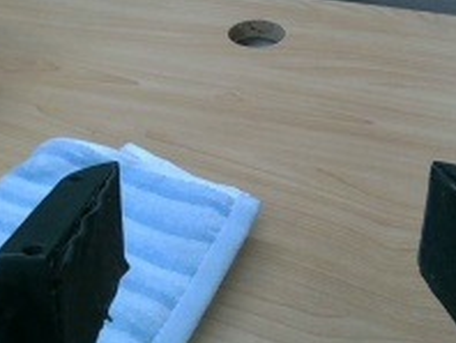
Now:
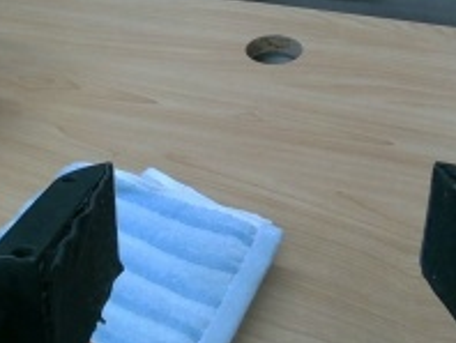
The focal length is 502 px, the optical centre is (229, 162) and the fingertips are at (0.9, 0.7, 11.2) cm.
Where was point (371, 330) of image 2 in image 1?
[349, 300]
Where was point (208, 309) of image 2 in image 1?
[183, 278]
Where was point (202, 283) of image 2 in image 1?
[179, 253]
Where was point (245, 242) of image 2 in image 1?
[222, 213]
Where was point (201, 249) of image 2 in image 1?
[178, 220]
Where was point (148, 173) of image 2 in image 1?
[126, 148]
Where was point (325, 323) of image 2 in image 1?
[302, 294]
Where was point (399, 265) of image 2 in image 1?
[378, 239]
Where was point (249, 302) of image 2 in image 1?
[225, 272]
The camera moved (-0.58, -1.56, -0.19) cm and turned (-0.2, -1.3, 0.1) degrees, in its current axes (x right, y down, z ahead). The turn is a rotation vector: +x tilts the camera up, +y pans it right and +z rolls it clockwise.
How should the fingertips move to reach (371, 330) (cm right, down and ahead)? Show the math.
In image 1: (349, 300)
Lens distortion: small
Without the rotation = (349, 300) rotated by (0.2, 1.3, -0.1) degrees = (361, 299)
Parallax in y = 299 − 330 = -31 px
Pixels from centre = 299 − 162 = 137 px
Depth = (focal length × move down − pixels from centre × move ahead) ÷ parallax = (502 × (-1.56) − 137 × (-0.19)) ÷ (-31) = (-783.12 − (-26.03)) ÷ (-31) = -757.09 ÷ (-31) = 24.4 cm
Right of the camera = (x − centre x) × depth ÷ focal length = (371 − 229) × 24.4 ÷ 502 = 6.9 cm
Down from the camera = (y − centre y) × depth ÷ focal length = (330 − 162) × 24.4 ÷ 502 = 8.2 cm
From the fingertips = (right, down, depth) − fingertips = (6.9, 8.2, 24.4) − (0.9, 0.7, 11.2) = (6.0, 7.5, 13.2) cm
Would closing now pinch that exact spot? no
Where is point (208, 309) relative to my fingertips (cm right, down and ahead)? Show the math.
In image 1: (183, 278)
Lens distortion: small
Without the rotation = (183, 278) rotated by (0.2, 1.3, -0.1) degrees = (195, 276)
Parallax in y = 276 − 309 = -33 px
Pixels from centre = 276 − 162 = 114 px
Depth = (focal length × move down − pixels from centre × move ahead) ÷ parallax = (502 × (-1.56) − 114 × (-0.19)) ÷ (-33) = (-783.12 − (-21.66)) ÷ (-33) = -761.46 ÷ (-33) = 23.1 cm
Right of the camera = (x − centre x) × depth ÷ focal length = (208 − 229) × 23.1 ÷ 502 = -1.0 cm
Down from the camera = (y − centre y) × depth ÷ focal length = (309 − 162) × 23.1 ÷ 502 = 6.8 cm
From the fingertips = (right, down, depth) − fingertips = (-1.0, 6.8, 23.1) − (0.9, 0.7, 11.2) = (-1.9, 6.1, 11.9) cm
Would closing now pinch that exact spot? no
